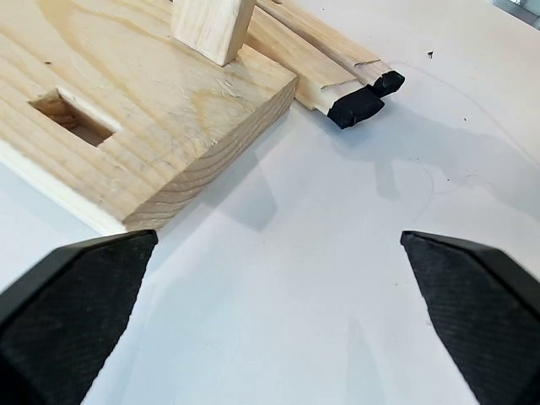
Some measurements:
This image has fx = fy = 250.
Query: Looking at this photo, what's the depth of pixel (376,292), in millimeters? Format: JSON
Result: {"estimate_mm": 134}
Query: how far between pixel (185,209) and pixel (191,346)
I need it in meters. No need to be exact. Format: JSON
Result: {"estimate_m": 0.07}
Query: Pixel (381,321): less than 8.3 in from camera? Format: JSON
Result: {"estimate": true}
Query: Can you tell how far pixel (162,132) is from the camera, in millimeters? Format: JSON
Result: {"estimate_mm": 124}
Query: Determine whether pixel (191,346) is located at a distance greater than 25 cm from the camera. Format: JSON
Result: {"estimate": false}
